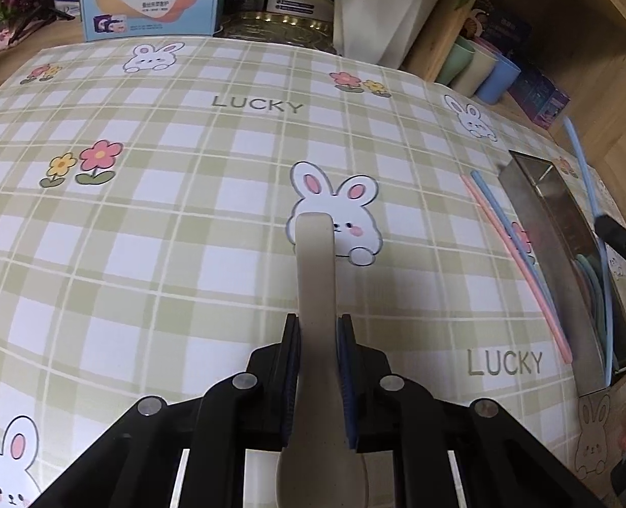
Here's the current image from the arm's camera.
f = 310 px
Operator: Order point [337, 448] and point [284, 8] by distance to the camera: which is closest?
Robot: Point [337, 448].
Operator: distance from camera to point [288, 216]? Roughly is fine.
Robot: 22 centimetres.
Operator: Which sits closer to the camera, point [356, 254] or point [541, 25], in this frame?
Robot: Point [356, 254].
